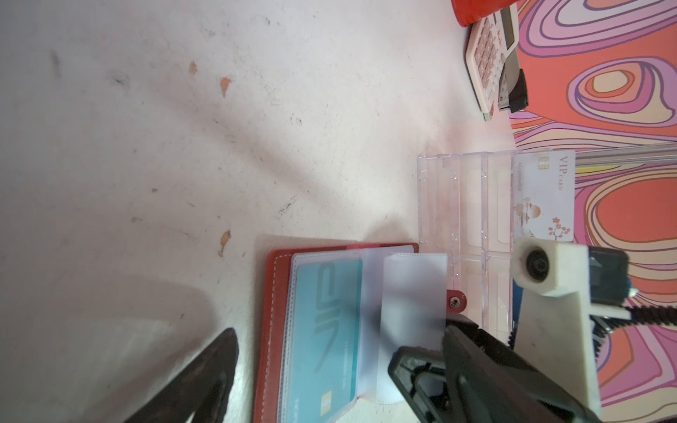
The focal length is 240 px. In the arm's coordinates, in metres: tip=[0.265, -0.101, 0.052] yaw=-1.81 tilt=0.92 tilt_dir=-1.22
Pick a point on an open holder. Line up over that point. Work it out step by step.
Open holder: at (272, 311)
Where the gripper would land: (283, 314)
Error right in the picture ≈ -0.006 m
Error up in the picture ≈ 0.003 m
Picture right, in the arm's axes = (cos(yaw), sin(yaw)) = (cos(-1.81), sin(-1.81)) = (-0.237, -0.972)
Picture up, in the arm's axes = (-sin(yaw), cos(yaw)) = (0.972, -0.237)
Move = error right × picture right + error up × picture up = -0.006 × (-0.237, -0.972) + 0.003 × (0.972, -0.237) = (0.004, 0.005) m
New position = tip + move = (0.265, -0.101) + (0.004, 0.005) = (0.269, -0.096) m
Length of the move = √(0.004² + 0.005²) = 0.006 m
Already lined up (within 0.02 m)? 0.006 < 0.02, so yes
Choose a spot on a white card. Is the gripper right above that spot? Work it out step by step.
White card: at (546, 197)
Where the gripper would land: (283, 314)
Error right in the picture ≈ 0.258 m
Error up in the picture ≈ 0.059 m
Picture right, in the arm's axes = (cos(yaw), sin(yaw)) = (cos(-1.81), sin(-1.81)) = (-0.237, -0.972)
Picture up, in the arm's axes = (-sin(yaw), cos(yaw)) = (0.972, -0.237)
Move = error right × picture right + error up × picture up = 0.258 × (-0.237, -0.972) + 0.059 × (0.972, -0.237) = (-0.004, -0.265) m
New position = tip + move = (0.265, -0.101) + (-0.004, -0.265) = (0.261, -0.366) m
Length of the move = √((-0.004)² + (-0.265)²) = 0.265 m
Lined up (within 0.02 m)? 0.265 ≥ 0.02, so no
